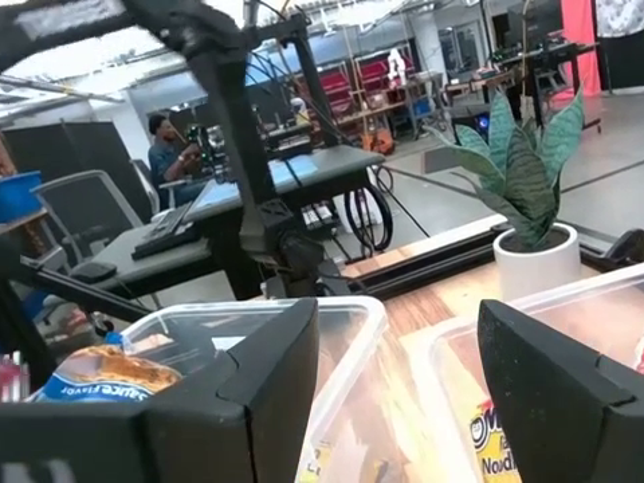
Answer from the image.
1. Which side of the red-and-yellow Maruchan packet at (494, 456) do I nudge, right or left, so it ends up closer to the middle of the image?
right
2. If the screen darkens row by row starting at the top, which of the small green potted plant at (515, 161) or the red-and-yellow Maruchan packet at (494, 456) goes dark first?
the small green potted plant
3. In standard image coordinates, where y grows downward, which of the red-and-yellow Maruchan packet at (494, 456) or the small green potted plant at (515, 161) has the smaller y value?
the small green potted plant
4. Seen through the back of a slide of this image, which side holds the small green potted plant at (515, 161), right or left?
left
5. In the camera's view, which direction should the gripper travel to get farther from the small green potted plant at (515, 161), right or left?
left
6. If a grayscale depth render shows close things white and distant things black, which would be whiter, the small green potted plant at (515, 161) or the red-and-yellow Maruchan packet at (494, 456)?
the red-and-yellow Maruchan packet
